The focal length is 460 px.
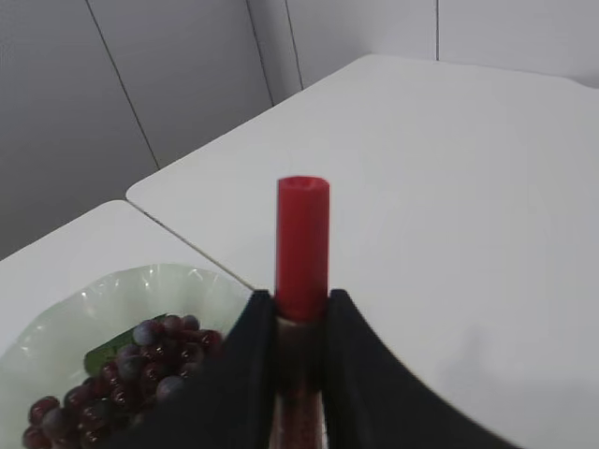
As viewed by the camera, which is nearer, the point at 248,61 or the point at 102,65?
the point at 102,65

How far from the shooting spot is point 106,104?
1.063m

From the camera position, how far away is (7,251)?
1.004 m

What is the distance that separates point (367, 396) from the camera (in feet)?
0.239

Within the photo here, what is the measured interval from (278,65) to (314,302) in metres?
1.280

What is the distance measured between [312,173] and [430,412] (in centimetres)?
59.5

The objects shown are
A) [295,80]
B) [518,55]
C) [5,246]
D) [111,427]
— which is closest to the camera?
[111,427]

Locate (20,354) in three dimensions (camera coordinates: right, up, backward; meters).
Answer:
(-0.253, -0.133, -0.416)

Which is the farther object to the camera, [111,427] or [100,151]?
[100,151]

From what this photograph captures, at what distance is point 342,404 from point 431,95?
2.495ft

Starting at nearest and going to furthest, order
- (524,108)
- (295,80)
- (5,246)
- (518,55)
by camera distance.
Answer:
1. (524,108)
2. (518,55)
3. (5,246)
4. (295,80)

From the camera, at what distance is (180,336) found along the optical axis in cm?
34.8

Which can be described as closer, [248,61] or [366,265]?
[366,265]

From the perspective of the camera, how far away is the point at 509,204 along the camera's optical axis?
0.518 meters

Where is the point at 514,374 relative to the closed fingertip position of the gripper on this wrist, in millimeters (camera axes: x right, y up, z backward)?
(164, -103, -234)

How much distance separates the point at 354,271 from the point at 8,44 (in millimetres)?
837

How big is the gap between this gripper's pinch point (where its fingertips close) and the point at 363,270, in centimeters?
36.5

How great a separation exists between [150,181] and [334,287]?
409 millimetres

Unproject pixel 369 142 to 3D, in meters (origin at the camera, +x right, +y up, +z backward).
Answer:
(0.103, 0.098, -0.697)

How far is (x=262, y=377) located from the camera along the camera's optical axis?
8.4 cm

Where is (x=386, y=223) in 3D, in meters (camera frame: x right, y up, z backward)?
(0.099, -0.019, -0.533)

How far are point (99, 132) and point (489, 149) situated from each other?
857mm

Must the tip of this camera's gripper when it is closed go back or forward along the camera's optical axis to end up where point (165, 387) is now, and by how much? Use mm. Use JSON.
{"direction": "forward", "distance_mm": 178}

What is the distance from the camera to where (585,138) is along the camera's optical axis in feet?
1.935

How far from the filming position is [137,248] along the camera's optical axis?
59.4cm

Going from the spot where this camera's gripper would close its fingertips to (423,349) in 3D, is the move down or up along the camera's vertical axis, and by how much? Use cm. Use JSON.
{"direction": "down", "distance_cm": 9.5}

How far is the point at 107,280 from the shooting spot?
46.3 cm
